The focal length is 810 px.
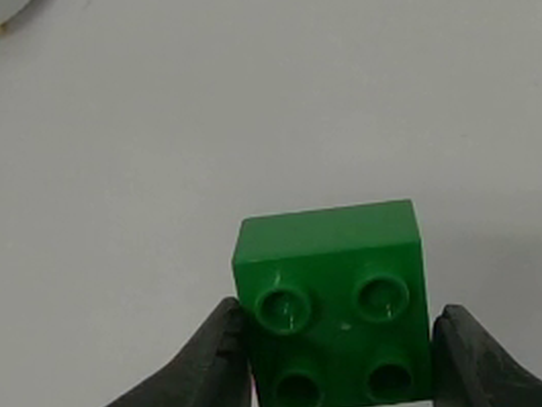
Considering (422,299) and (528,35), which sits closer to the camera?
(422,299)

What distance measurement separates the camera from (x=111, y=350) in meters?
0.436

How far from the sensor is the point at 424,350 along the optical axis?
132 millimetres

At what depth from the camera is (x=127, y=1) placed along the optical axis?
0.447m

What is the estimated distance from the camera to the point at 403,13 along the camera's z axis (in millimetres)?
360

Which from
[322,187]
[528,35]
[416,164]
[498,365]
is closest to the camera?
[498,365]

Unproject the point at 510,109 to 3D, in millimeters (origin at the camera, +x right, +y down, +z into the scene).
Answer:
(101, -40, 331)

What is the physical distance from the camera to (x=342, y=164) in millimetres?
371

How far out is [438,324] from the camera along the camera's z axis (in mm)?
130

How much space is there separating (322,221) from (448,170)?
21.5 centimetres

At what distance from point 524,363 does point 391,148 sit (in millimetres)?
110

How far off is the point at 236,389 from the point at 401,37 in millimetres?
270

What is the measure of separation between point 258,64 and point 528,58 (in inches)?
5.29

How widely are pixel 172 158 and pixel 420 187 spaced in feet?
0.452

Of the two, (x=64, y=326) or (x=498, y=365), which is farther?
(x=64, y=326)

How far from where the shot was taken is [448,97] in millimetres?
346

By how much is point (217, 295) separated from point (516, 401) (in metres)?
0.316

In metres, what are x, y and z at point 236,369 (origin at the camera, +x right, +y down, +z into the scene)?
(-0.005, 0.024, 0.119)

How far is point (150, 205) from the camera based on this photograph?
42.8 cm

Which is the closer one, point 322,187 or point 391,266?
point 391,266

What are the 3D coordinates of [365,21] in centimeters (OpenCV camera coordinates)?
(4.4, -8.4, 37.0)

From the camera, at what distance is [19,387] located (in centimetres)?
46.9

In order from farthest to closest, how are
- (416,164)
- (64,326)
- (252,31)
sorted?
(64,326), (252,31), (416,164)
